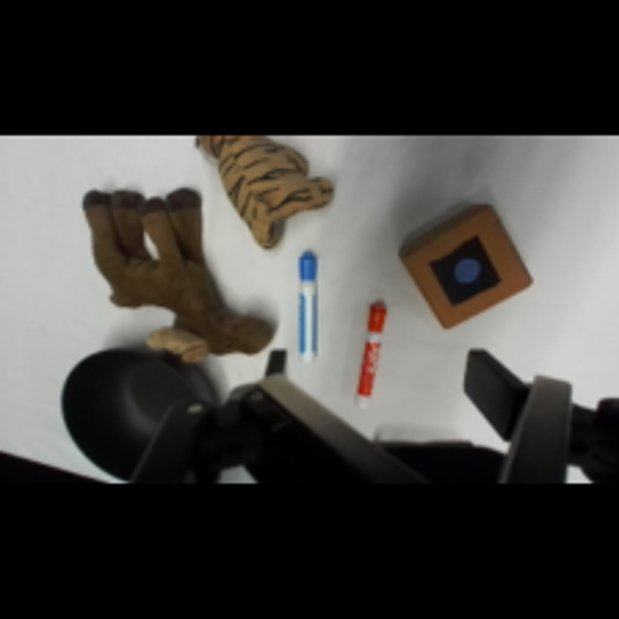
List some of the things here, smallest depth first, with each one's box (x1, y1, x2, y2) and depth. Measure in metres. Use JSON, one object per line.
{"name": "brown plush animal", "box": [196, 135, 334, 249], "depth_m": 0.277}
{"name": "orange wooden block", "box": [401, 207, 533, 329], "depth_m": 0.307}
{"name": "brown plush animal", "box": [83, 191, 274, 362], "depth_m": 0.334}
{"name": "red marker", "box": [356, 301, 387, 409], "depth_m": 0.354}
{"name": "blue marker", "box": [298, 251, 318, 362], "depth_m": 0.363}
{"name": "black bowl", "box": [64, 351, 196, 481], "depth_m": 0.426}

